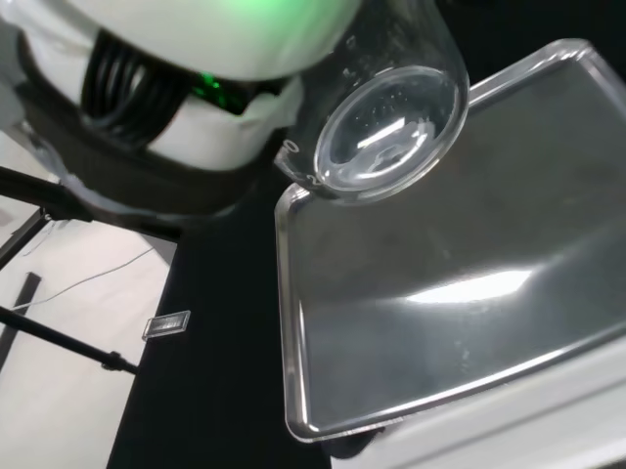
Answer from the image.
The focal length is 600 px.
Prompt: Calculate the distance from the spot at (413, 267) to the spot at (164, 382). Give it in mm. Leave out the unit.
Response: 244

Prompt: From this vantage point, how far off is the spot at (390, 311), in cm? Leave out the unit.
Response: 28.1

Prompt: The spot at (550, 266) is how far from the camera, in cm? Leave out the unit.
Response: 25.2

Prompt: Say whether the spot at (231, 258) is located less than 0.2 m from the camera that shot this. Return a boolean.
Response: false

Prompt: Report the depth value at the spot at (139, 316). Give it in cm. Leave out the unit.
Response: 198.0

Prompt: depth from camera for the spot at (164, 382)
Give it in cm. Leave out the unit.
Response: 44.8

